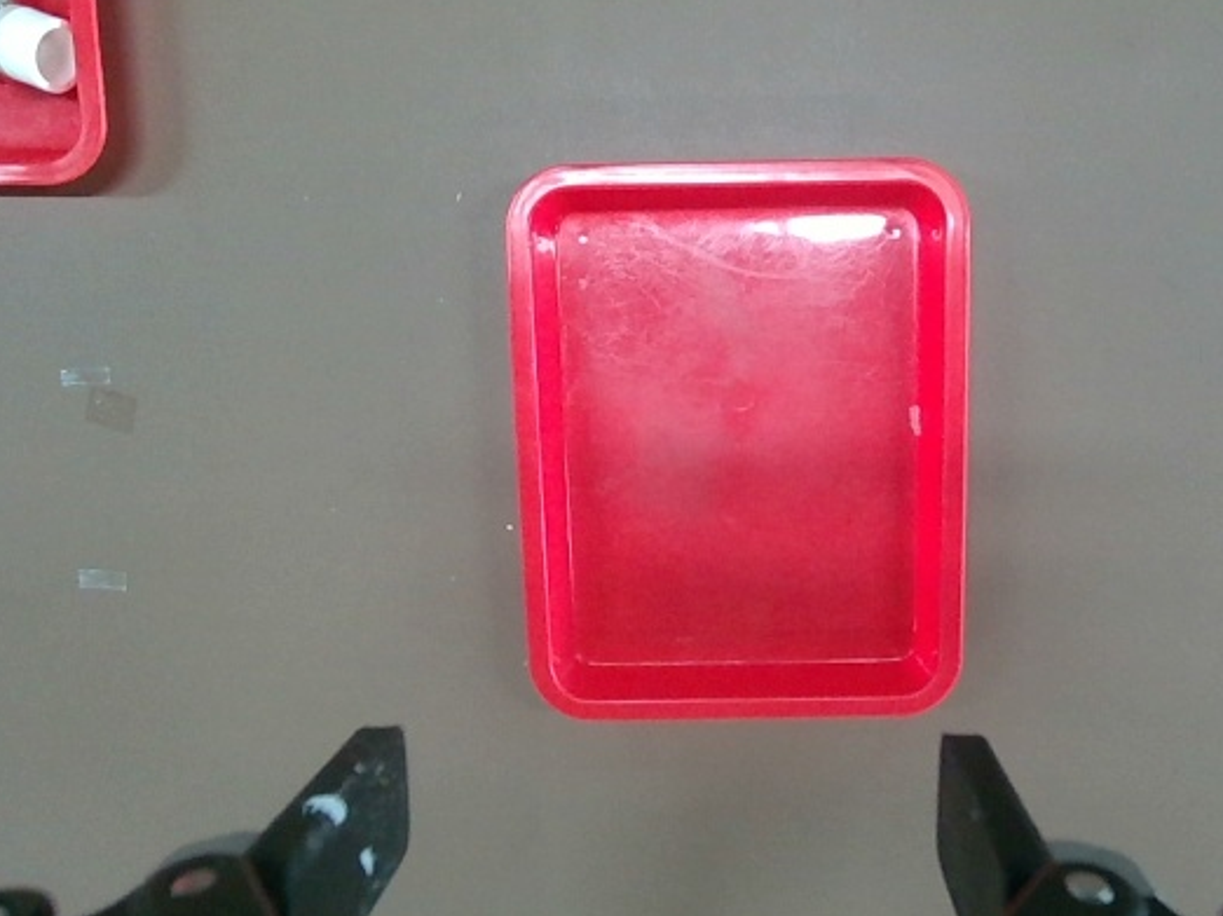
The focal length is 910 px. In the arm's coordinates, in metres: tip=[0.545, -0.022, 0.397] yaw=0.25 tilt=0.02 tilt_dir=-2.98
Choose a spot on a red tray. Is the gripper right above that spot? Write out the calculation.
Red tray: at (736, 446)
Spot straight below the gripper: (729, 445)
Offset right in the picture ≈ 0.004 m
Offset up in the picture ≈ -0.001 m
Picture right, in the arm's axes = (cos(yaw), sin(yaw)) = (cos(0.25), sin(0.25)) = (0.969, 0.247)
Picture up, in the arm's axes = (-sin(yaw), cos(yaw)) = (-0.247, 0.969)
Move = offset right · picture right + offset up · picture up = 0.004 · (0.969, 0.247) + (-0.001) · (-0.247, 0.969) = (0.004, 0.000) m
New position = tip + move = (0.545, -0.022) + (0.004, 0.000) = (0.549, -0.022) m
Length of the move = √(0.004² + 0.000²) = 0.004 m
Lined up (within 0.02 m)? 0.004 < 0.02, so yes
